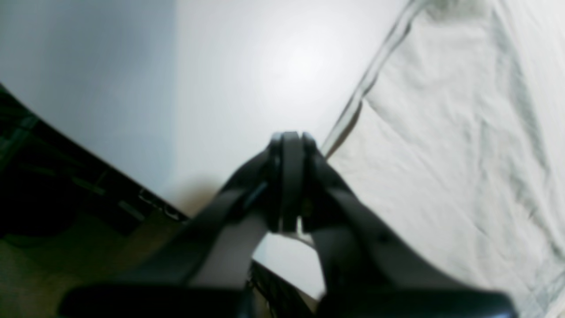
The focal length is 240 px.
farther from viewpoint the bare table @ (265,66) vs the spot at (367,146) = the spot at (367,146)
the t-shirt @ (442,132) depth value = 8.8in
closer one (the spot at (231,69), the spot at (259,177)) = the spot at (259,177)
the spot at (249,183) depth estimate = 3.3in
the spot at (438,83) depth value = 8.7in
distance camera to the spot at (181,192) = 5.9in
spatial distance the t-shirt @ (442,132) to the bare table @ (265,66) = 6.8in
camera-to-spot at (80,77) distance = 5.2in
